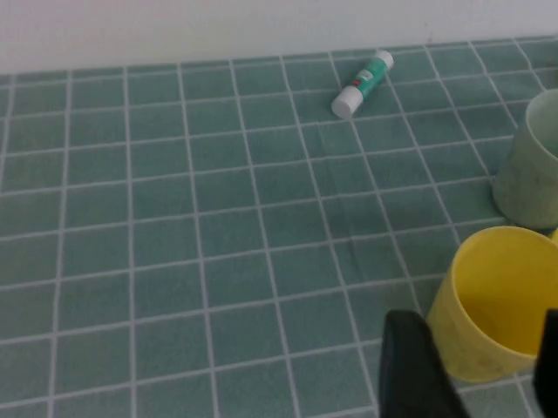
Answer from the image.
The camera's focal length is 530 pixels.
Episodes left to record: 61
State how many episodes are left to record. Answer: 61 episodes
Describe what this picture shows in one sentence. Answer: A yellow cup, a grey-green cup and a small white and green tube-like object sit on a dark green surface marked with a grid of pale lines, with dark gripper fingers at the lower right.
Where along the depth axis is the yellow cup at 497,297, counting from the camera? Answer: Around 13.7 in
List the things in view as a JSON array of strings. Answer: ["yellow cup", "grey-green cup", "small white and green tube-like object", "dark green surface with grid lines", "dark gripper fingers"]
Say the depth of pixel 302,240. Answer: Around 15.6 in
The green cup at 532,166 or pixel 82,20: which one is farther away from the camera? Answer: Pixel 82,20
